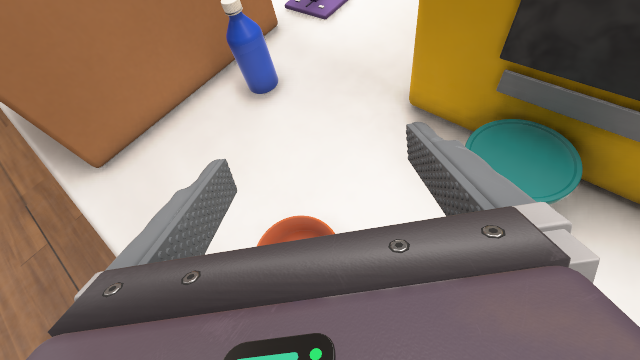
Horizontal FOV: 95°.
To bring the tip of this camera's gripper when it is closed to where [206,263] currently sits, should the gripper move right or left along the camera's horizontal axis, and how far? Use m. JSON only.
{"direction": "left", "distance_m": 0.027}

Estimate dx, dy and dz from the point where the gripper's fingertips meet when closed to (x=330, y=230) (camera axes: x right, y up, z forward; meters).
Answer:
(0.014, -0.070, 0.151)

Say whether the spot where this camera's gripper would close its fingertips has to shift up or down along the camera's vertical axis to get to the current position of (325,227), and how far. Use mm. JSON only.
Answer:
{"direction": "down", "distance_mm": 68}

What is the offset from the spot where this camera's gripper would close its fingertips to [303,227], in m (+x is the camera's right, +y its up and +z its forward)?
(-0.019, -0.071, 0.180)

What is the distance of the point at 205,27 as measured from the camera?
54.9 centimetres

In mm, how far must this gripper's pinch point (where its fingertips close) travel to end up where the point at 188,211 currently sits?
82

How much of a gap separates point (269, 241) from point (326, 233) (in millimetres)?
69

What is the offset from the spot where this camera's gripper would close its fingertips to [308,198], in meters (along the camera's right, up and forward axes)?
(-0.015, -0.039, 0.237)

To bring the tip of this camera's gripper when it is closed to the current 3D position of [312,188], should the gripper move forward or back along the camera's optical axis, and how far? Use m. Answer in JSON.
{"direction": "forward", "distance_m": 0.245}

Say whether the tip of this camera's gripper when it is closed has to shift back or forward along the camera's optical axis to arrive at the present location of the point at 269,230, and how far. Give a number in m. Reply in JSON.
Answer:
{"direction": "forward", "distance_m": 0.164}

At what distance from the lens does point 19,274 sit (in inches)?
53.35

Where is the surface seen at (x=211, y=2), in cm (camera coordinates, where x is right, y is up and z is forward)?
(-19.6, 32.1, 53.6)

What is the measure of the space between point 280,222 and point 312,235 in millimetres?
46

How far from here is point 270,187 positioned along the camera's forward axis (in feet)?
1.456

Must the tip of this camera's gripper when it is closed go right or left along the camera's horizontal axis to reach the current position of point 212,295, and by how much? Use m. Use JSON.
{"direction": "left", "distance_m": 0.022}

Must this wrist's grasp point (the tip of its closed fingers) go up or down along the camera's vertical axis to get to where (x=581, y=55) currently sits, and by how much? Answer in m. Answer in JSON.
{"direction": "up", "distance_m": 0.100}

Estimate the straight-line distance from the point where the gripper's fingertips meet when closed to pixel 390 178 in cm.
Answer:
25.3

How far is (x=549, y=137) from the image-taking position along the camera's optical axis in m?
0.337

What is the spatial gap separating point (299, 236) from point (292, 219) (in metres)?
0.032

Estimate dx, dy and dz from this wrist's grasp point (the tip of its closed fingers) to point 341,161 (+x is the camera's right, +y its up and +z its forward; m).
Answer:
(0.034, 0.015, 0.262)
